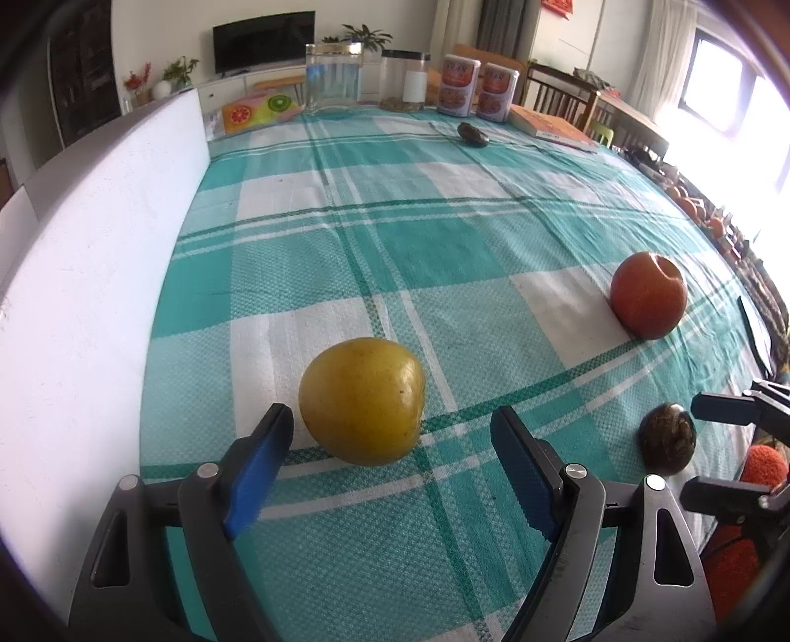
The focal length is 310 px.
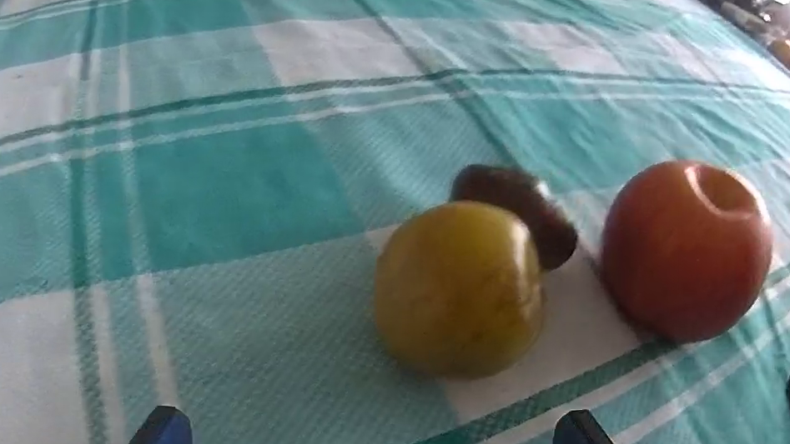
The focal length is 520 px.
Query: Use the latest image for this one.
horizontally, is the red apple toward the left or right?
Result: right
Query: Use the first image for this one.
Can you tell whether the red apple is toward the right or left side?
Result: right
